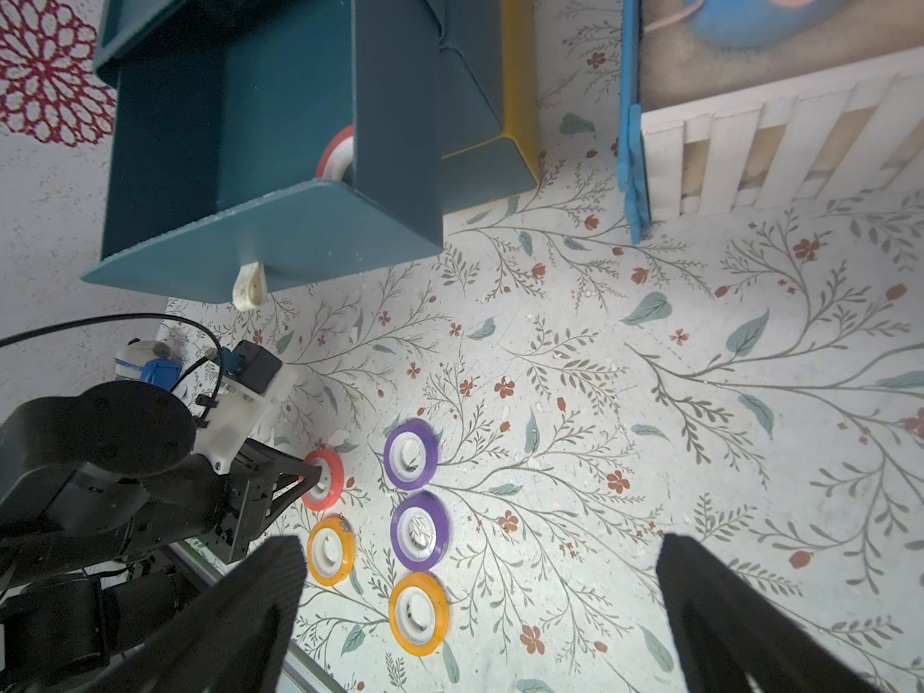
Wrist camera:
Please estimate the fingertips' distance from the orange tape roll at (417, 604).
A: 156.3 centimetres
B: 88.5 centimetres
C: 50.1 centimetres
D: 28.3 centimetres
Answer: D: 28.3 centimetres
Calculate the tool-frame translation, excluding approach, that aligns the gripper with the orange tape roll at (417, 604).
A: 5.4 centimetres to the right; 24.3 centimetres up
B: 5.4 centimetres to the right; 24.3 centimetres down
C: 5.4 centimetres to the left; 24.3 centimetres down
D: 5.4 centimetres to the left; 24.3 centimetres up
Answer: C: 5.4 centimetres to the left; 24.3 centimetres down
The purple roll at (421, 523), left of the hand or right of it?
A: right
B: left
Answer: B: left
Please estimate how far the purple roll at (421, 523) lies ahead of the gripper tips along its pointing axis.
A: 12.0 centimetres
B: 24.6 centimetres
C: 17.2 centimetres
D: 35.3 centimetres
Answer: C: 17.2 centimetres
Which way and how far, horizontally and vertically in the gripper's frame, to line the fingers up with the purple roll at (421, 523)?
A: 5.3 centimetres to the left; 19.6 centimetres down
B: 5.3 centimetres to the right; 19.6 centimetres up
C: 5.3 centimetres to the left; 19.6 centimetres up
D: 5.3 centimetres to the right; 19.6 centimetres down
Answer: A: 5.3 centimetres to the left; 19.6 centimetres down
